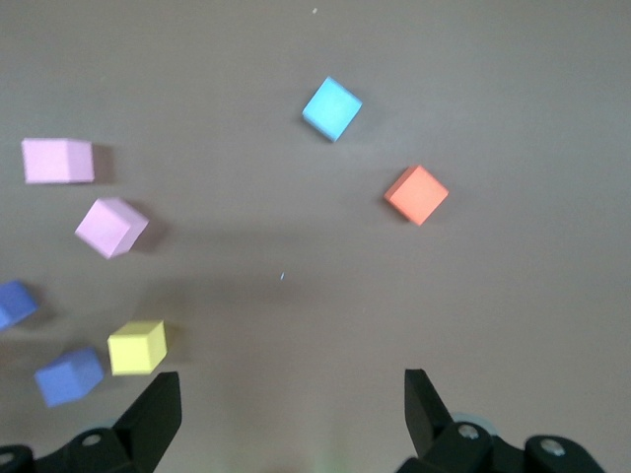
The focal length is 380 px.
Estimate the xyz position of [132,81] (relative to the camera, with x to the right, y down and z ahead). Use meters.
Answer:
(-0.283, -0.240, 0.578)

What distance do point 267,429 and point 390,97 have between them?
0.595 m

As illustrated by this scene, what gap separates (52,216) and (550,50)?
0.817 metres

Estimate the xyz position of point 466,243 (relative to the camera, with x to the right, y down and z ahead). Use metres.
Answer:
(0.240, 0.009, 0.614)

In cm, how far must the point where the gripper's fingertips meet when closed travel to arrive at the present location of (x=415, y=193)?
42.7

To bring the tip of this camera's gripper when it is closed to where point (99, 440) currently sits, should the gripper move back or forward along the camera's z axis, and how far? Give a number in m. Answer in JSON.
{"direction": "back", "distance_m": 0.062}

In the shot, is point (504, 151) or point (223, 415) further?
point (223, 415)

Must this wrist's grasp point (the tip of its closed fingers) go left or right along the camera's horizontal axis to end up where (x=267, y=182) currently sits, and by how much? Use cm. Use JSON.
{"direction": "left", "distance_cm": 6.8}

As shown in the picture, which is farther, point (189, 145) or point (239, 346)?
point (239, 346)

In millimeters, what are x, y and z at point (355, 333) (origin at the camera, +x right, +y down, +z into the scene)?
(63, 160, 641)

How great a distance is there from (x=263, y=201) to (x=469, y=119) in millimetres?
343

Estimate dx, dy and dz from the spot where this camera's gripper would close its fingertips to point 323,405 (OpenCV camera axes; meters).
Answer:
(0.021, 0.232, 0.499)

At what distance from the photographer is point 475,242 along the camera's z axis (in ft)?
2.012

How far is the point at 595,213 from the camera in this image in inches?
23.74

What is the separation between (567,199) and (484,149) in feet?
0.517

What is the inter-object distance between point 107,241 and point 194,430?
1.202 ft

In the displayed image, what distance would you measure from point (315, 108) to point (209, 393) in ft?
1.658

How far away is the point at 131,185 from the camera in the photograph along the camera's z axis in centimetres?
60.5

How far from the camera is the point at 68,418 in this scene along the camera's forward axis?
0.672 meters

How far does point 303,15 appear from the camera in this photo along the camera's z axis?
1.838 ft

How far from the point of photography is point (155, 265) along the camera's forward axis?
2.053ft

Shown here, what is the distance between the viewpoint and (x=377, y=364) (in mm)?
649

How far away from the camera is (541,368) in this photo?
0.647m

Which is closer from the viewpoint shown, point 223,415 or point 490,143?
point 490,143

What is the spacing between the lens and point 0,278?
630 mm
